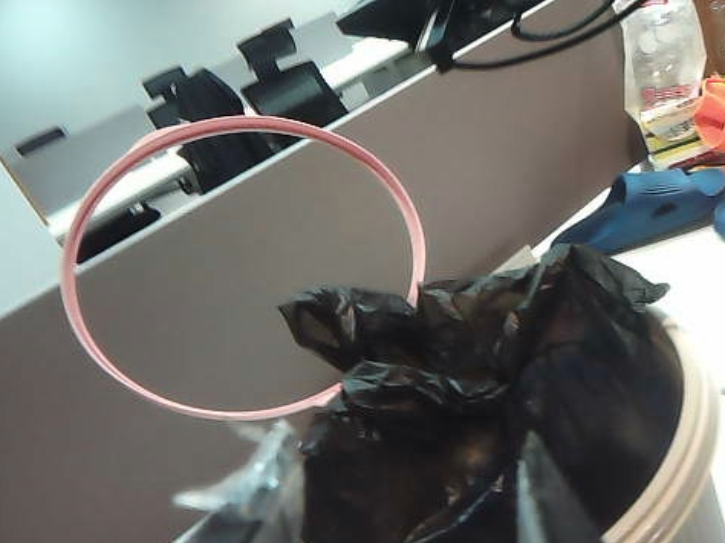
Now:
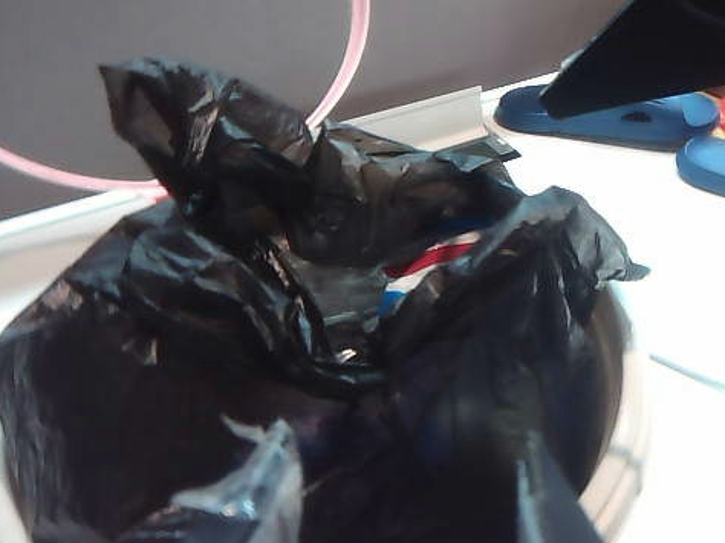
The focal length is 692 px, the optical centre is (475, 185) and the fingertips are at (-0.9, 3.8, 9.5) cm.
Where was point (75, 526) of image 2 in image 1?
out of view
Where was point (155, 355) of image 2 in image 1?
[378, 435]
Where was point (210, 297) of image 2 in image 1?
[396, 390]
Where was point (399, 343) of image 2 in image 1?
[509, 364]
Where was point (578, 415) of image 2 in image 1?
[658, 399]
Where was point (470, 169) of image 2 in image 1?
[522, 275]
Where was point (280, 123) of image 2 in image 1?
[391, 303]
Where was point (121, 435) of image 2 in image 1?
[376, 492]
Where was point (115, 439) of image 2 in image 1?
[374, 496]
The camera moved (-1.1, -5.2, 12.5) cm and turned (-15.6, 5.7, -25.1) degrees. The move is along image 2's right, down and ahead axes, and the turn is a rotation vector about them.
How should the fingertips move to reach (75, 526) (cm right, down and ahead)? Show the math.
In image 1: out of view, so can't triangulate
Estimated depth ≈ 18.5 cm
Right of the camera = (x - centre x) × depth / focal length = (75 - 475) × 18.5 / 692 = -10.7 cm
Down from the camera = (y - centre y) × depth / focal length = (526 - 185) × 18.5 / 692 = 9.1 cm
From the fingertips = (right, down, depth) - fingertips = (-10.7, 9.1, 18.5) - (-0.9, 3.8, 9.5) = (-9.8, 5.3, 9.0) cm
If I closed now, would that point be between the fingertips? no
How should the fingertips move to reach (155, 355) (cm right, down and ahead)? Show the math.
In image 1: (378, 435)
Lens distortion: small
Without the rotation = (378, 435) rotated by (15.6, -5.7, 25.1) degrees = (259, 169)
Disparity in y = 169 - 355 = -186 px
Pixels from centre = 169 - 185 = -16 px
Depth = (focal length × move down - pixels from centre × move ahead) / disparity = (692 × (-5.2) - (-16) × 12.5) / (-186) = (-3598.4 - (-200)) / (-186) = -3398.4 / (-186) = 18.3 cm
Right of the camera = (x - centre x) × depth / focal length = (155 - 475) × 18.3 / 692 = -8.5 cm
Down from the camera = (y - centre y) × depth / focal length = (355 - 185) × 18.3 / 692 = 4.5 cm
From the fingertips = (right, down, depth) - fingertips = (-8.5, 4.5, 18.3) - (-0.9, 3.8, 9.5) = (-7.6, 0.7, 8.8) cm
If I closed now, would that point be between the fingertips? no
